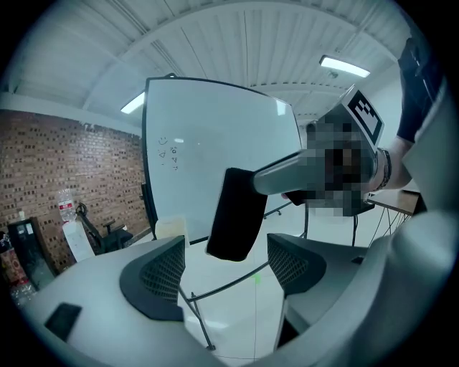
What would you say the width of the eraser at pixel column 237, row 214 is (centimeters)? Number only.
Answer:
5.7
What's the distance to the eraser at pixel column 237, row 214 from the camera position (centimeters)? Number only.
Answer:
12.3
